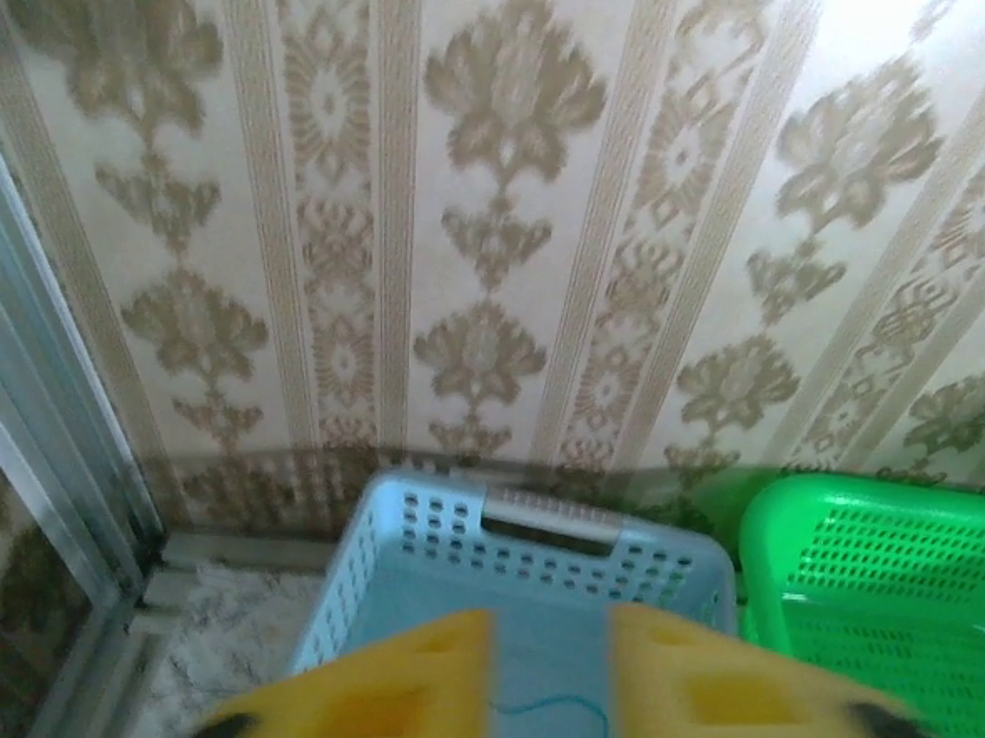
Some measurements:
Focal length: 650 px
Looking down the gripper's axis, the fingertips are behind the blue basket at (501, 535) by 246 millimeters.
